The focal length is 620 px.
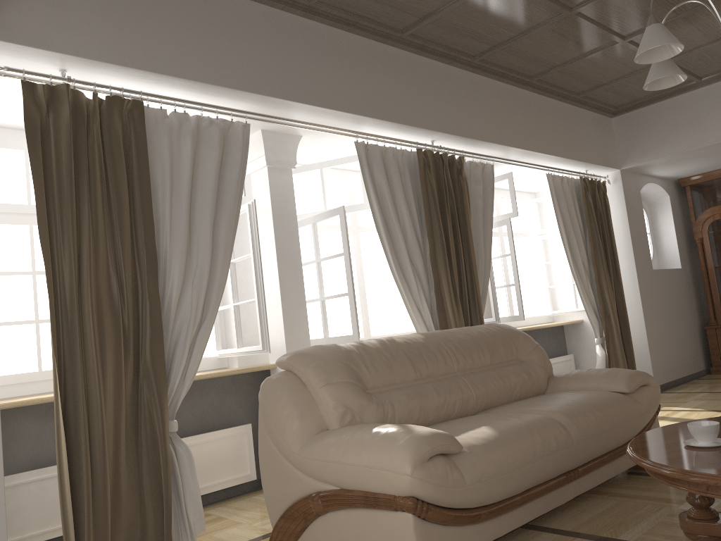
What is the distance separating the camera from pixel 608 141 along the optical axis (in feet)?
21.0

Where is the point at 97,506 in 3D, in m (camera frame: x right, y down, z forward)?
(-1.11, 1.00, 2.64)

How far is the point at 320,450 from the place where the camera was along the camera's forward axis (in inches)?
98.2

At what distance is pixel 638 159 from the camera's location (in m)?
6.34

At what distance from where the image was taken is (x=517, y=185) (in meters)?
6.68

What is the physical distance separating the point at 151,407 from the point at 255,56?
195cm

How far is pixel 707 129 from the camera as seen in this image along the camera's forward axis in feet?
19.3

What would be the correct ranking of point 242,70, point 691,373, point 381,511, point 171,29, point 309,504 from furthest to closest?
point 691,373, point 242,70, point 171,29, point 309,504, point 381,511

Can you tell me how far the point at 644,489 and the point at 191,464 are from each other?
88.4 inches

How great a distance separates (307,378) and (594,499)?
60.8 inches

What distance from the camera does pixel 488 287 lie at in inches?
207

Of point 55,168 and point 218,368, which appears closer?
point 55,168

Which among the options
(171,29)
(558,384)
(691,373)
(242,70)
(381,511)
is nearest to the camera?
(381,511)

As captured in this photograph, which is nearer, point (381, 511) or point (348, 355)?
point (381, 511)

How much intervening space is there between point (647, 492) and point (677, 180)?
546 centimetres

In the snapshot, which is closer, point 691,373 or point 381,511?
point 381,511

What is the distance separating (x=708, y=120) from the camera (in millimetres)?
5862

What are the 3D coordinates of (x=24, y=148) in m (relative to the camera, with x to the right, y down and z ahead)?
(-1.90, -0.69, 3.53)

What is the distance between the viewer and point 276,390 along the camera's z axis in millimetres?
2818

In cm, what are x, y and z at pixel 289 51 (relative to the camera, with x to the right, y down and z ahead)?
(-41, -128, 365)

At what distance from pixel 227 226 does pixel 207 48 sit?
0.93 m

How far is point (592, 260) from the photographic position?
6.02m

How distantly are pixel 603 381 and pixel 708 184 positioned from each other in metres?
4.85
